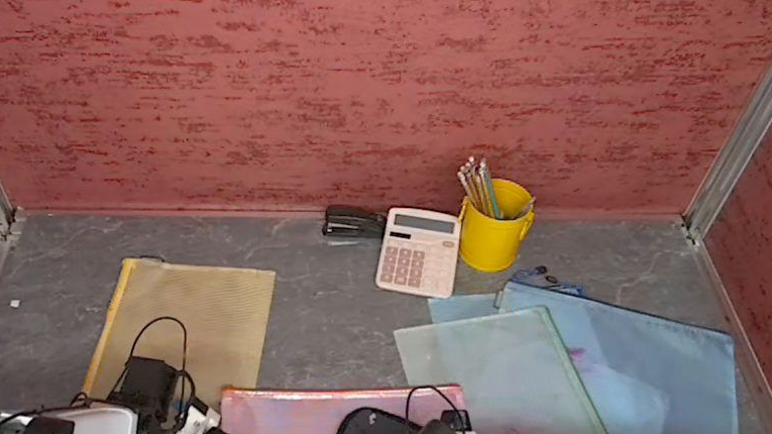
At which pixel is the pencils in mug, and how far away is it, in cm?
(474, 175), 105.5 cm
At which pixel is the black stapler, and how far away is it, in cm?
(339, 224), 119.8 cm
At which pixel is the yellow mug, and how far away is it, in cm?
(490, 244), 111.3 cm
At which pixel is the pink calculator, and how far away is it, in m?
(420, 255), 1.153 m
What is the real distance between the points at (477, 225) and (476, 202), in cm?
3.5
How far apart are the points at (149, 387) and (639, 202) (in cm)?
89.7
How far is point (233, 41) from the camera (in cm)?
100.0
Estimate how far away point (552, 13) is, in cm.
96.9
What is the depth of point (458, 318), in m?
1.10
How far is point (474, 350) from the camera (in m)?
1.08
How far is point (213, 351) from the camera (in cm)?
106.7
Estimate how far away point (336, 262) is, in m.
1.17
